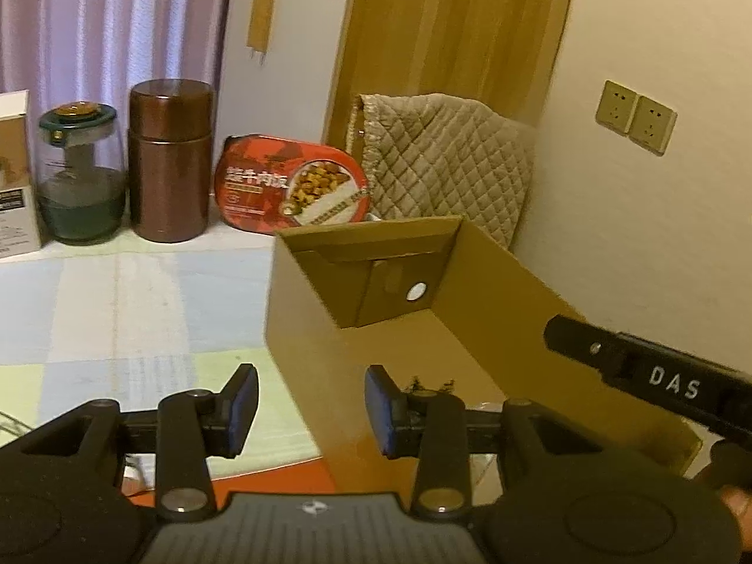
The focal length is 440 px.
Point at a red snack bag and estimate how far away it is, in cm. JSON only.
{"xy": [271, 183], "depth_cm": 57.3}
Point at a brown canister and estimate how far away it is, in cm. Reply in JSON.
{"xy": [169, 112], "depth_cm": 46.4}
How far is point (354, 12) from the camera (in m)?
0.569
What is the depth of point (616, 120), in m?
0.665
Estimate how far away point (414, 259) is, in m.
0.451
